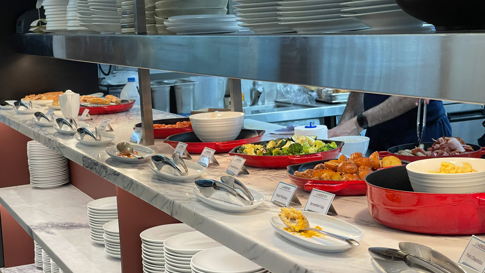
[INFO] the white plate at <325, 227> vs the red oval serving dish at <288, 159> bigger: The red oval serving dish
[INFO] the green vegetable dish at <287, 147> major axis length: 30 centimeters
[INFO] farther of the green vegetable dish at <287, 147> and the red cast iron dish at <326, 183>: The green vegetable dish
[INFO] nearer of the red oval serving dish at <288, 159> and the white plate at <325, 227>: The white plate
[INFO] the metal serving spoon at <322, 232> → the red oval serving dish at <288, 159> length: 62 centimeters
